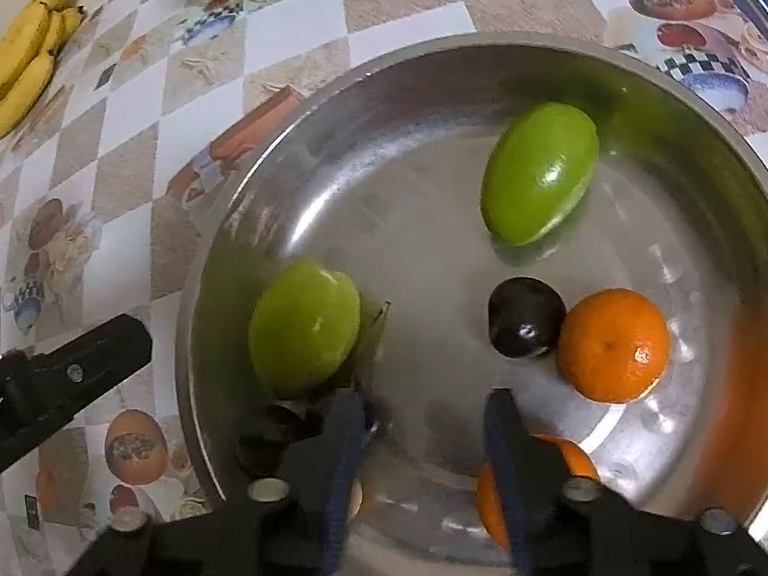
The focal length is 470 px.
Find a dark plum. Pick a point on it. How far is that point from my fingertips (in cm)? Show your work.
Where the fingertips would meet: pixel (423, 411), depth ≈ 12.9 cm
Dark plum: pixel (524, 328), depth ≈ 14.7 cm
Ahead = object depth - fingertip depth = 14.7 - 12.9 = 1.8 cm
Right of the fingertips ≈ 3.3 cm
Down from the fingertips ≈ -2.2 cm
Distance = sqrt(ahead^2 + right^2 + down^2) = sqrt(1.8^2 + 3.3^2 + (-2.2)^2) = 4.4 cm
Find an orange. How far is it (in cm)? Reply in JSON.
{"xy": [612, 346], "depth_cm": 12.8}
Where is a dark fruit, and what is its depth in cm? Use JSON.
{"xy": [268, 430], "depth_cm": 15.6}
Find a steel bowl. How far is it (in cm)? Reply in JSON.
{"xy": [390, 185], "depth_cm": 19.5}
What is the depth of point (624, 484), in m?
0.143
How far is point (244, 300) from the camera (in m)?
0.186
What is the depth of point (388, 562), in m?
0.152
